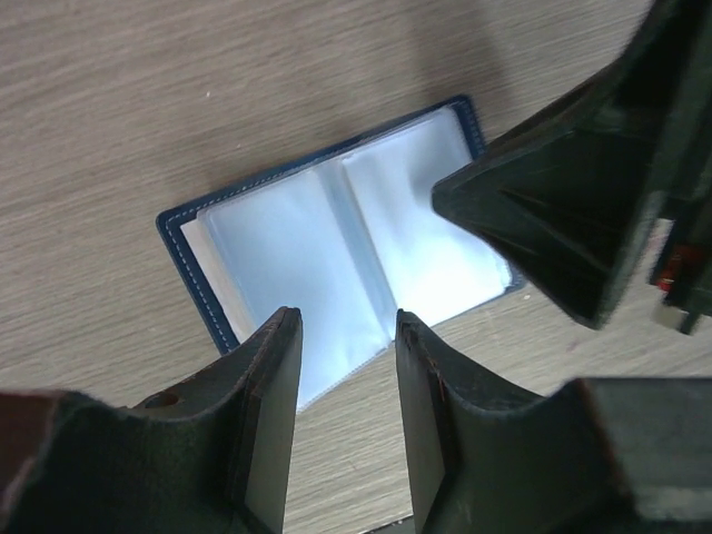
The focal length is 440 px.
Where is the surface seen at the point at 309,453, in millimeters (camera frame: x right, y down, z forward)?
(-26, 100, 236)

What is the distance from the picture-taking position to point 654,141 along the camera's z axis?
96 mm

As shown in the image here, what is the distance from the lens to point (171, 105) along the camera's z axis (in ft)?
0.638

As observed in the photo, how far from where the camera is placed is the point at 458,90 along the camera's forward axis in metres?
0.210

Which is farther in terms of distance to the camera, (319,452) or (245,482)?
(319,452)

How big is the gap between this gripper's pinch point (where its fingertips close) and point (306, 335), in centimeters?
5.8

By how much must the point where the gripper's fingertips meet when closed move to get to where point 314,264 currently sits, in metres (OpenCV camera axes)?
(-0.016, -0.021, 0.051)

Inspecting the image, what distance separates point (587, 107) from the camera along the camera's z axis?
0.332 feet

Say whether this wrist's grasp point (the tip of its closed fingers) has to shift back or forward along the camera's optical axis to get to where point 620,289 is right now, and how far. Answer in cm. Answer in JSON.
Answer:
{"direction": "back", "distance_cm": 2.9}

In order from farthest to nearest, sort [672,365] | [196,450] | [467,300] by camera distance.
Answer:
[672,365]
[467,300]
[196,450]

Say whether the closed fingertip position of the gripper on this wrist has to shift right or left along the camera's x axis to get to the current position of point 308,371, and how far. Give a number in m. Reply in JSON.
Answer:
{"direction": "left", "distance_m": 0.019}

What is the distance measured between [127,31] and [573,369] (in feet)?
0.925

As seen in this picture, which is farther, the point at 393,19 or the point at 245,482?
the point at 393,19

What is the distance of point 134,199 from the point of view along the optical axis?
200 mm

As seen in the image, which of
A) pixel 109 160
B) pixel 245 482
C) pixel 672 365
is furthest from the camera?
pixel 672 365

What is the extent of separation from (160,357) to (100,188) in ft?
0.278

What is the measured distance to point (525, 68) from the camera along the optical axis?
0.696 feet

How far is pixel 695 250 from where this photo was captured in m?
0.117

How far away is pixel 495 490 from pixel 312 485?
210mm

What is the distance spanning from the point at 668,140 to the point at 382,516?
0.239 metres

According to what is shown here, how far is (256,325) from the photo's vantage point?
192mm

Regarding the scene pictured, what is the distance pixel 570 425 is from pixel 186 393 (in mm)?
65

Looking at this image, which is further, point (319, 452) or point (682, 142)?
point (319, 452)

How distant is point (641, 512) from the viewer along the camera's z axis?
30mm

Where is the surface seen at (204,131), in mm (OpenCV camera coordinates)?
(-70, -63, 198)

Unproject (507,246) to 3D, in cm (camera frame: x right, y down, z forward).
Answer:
(5.5, -0.8, 15.8)

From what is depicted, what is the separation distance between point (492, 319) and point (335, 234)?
0.326 feet
